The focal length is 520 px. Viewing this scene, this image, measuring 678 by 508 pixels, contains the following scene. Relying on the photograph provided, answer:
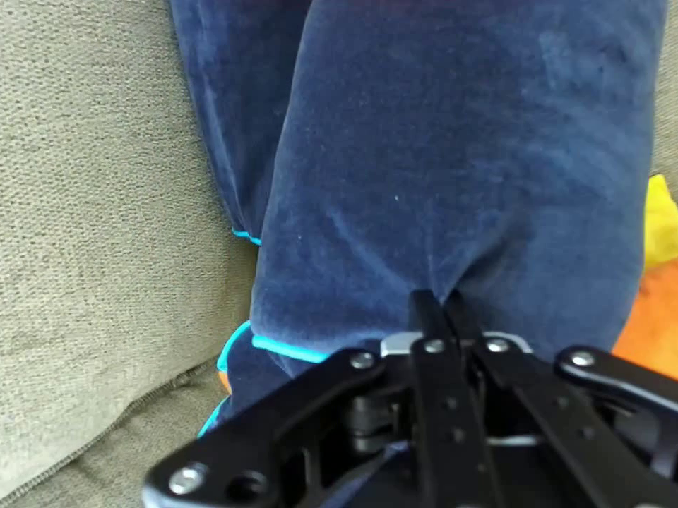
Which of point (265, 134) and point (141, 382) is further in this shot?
point (141, 382)

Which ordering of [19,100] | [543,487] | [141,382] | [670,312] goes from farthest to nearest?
[141,382] > [670,312] > [19,100] > [543,487]

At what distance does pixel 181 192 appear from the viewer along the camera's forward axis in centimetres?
38.3

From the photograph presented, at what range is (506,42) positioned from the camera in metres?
0.172

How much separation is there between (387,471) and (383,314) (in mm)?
75

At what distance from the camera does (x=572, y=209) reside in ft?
0.548

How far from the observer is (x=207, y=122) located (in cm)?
36.7

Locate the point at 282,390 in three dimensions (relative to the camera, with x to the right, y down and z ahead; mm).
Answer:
(-12, 29, 110)

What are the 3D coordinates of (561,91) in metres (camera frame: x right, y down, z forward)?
(0.074, -0.054, 0.171)

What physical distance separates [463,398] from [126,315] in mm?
317

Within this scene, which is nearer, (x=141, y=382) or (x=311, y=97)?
(x=311, y=97)

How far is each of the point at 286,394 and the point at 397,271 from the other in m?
0.067

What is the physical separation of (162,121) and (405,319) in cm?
26.8

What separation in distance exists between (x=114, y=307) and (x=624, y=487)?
1.117 feet

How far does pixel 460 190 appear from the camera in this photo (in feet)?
0.544

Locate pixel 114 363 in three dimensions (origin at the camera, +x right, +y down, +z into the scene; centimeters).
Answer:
(-16.0, 7.8, 37.1)

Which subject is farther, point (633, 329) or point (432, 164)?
point (633, 329)

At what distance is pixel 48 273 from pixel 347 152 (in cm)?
22.2

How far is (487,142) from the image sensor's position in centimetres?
16.9

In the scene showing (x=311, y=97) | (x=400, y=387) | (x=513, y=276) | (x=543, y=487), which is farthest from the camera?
(x=311, y=97)

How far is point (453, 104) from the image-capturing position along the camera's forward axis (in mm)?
172

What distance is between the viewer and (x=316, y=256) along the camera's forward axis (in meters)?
0.175

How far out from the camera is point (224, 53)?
0.339m
